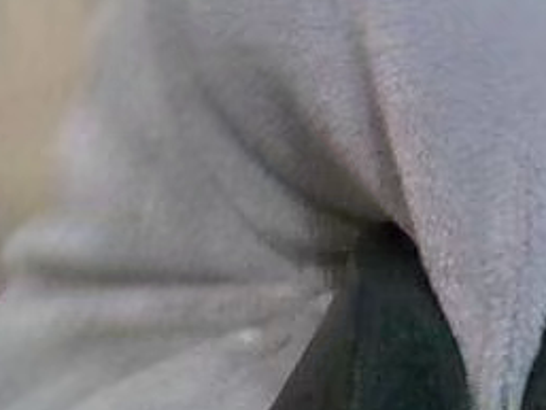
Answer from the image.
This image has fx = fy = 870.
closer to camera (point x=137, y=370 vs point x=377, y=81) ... point x=377, y=81
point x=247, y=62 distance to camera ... 11 cm
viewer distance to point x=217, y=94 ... 11 cm
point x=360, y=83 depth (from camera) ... 9 cm
